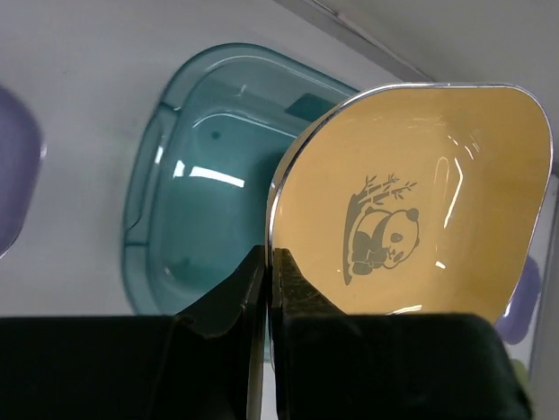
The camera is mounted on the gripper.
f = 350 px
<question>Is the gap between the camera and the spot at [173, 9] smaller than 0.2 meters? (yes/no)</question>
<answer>No.</answer>
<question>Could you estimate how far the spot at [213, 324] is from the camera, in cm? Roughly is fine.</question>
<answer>About 7 centimeters.</answer>
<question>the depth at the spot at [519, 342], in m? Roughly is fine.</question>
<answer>About 0.61 meters.</answer>
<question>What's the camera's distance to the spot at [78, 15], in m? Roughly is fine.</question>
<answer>About 0.29 meters.</answer>
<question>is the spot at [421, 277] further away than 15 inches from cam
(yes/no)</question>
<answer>No.</answer>
